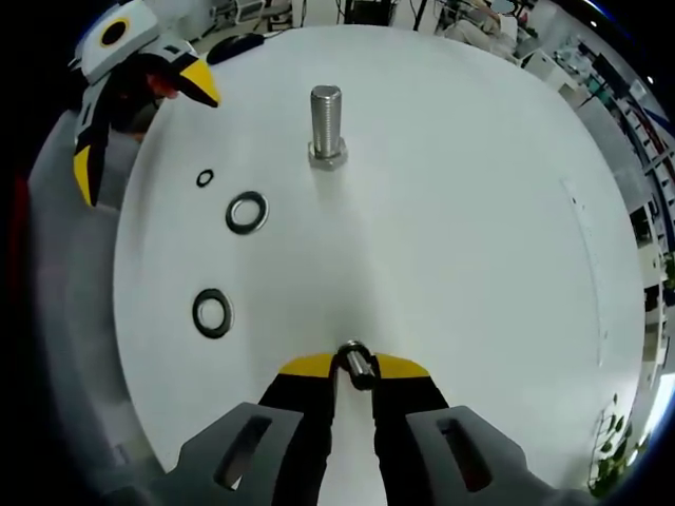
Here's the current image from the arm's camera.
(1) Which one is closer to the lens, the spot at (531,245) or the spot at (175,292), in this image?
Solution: The spot at (175,292).
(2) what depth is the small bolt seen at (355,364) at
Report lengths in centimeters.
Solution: Roughly 12.4 centimeters.
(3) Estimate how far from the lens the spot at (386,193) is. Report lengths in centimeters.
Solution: Roughly 16.5 centimeters.
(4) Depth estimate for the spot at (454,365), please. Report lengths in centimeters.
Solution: Roughly 13.5 centimeters.
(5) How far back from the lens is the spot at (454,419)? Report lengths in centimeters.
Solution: Roughly 4.9 centimeters.
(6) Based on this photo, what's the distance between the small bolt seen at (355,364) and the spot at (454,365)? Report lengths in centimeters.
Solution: Roughly 7.4 centimeters.
